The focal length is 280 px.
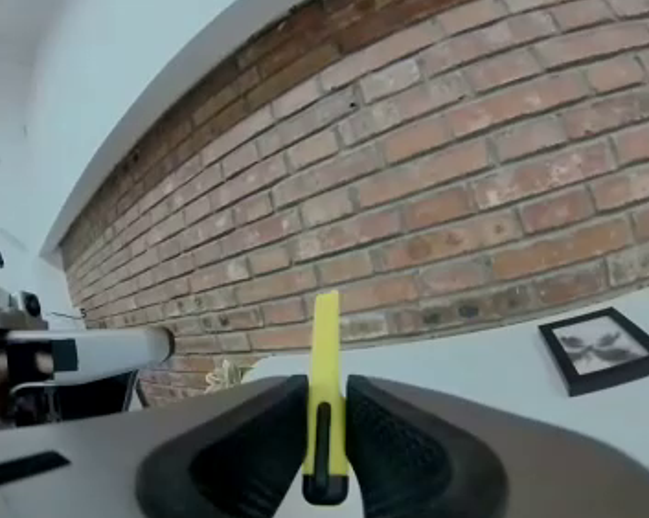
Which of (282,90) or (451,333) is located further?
(282,90)

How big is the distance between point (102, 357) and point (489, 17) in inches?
25.18

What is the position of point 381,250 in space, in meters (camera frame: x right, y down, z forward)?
(0.099, -0.014, 0.477)

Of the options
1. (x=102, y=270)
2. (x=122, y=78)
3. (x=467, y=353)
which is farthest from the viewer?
(x=102, y=270)

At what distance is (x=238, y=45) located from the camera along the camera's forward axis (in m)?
0.50

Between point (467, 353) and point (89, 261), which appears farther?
point (89, 261)

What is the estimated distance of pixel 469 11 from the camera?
0.34m

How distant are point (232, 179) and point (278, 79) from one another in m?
0.24

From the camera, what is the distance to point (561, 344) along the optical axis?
260 millimetres

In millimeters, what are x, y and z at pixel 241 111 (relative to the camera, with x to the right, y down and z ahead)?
(-192, -338, 576)

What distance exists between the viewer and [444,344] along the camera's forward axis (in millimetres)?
418

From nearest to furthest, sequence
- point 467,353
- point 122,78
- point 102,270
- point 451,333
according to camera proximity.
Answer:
point 467,353, point 451,333, point 122,78, point 102,270

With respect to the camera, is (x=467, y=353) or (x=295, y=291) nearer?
(x=467, y=353)

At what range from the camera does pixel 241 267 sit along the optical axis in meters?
0.64

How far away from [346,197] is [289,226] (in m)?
0.14

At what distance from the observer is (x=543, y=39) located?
0.29 m

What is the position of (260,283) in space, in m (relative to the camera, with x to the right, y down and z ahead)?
(-0.145, 0.056, 0.616)

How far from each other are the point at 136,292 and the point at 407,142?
1.00 m

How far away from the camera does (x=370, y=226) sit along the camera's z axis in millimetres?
478

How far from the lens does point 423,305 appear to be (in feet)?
1.49

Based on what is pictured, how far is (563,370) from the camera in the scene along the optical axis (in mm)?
218

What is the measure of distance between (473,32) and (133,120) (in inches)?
31.84

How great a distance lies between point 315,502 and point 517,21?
2.002ft
